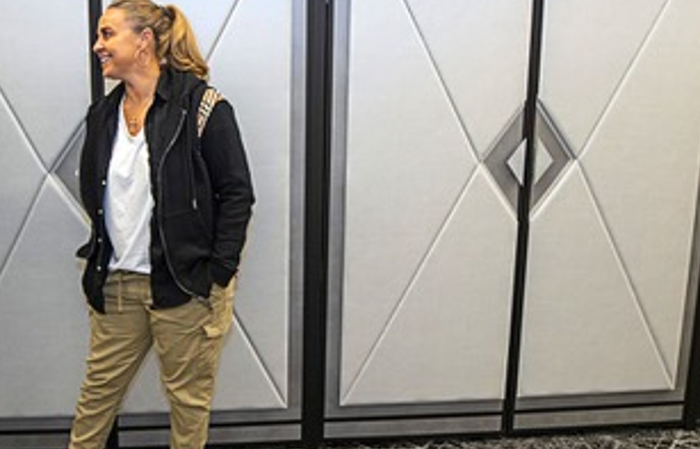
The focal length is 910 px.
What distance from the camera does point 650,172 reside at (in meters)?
3.31

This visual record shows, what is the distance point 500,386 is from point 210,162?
4.77ft

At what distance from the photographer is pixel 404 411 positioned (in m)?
3.34

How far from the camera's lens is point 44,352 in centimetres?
308

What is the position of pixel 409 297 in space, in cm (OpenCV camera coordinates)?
(20, 26, 324)

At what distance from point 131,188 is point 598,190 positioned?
1.66 m

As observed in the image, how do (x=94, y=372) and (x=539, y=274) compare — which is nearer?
(x=94, y=372)

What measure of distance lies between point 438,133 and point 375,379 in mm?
906

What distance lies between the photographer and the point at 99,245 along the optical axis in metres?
2.64

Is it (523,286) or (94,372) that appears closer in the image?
(94,372)

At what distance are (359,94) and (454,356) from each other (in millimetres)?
1019

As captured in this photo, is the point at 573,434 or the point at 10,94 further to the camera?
the point at 573,434

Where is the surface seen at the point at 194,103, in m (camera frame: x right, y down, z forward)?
(-0.45, -0.35, 2.56)

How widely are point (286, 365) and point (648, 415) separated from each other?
1.39 m

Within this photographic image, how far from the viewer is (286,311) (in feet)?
10.4

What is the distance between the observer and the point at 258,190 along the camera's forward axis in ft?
9.98

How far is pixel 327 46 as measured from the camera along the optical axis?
9.76 ft

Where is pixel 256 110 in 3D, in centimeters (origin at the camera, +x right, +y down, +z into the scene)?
(-31, -38, 299)

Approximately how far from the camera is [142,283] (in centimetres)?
267

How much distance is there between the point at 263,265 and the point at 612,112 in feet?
4.32

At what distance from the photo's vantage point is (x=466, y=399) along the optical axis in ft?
11.1
